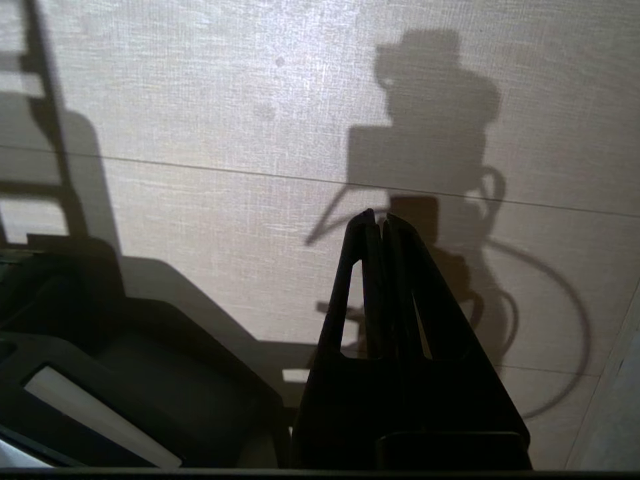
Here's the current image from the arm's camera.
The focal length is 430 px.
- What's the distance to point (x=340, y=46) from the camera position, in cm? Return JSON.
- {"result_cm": 38.6}
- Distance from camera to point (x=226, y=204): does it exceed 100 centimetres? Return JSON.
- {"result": false}
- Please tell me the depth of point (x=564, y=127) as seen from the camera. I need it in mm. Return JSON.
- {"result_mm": 391}
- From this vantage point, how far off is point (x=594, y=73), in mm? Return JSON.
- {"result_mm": 372}
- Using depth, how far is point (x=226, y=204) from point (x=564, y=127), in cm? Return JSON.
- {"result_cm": 34.1}
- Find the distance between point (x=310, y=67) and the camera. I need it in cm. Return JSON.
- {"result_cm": 39.4}
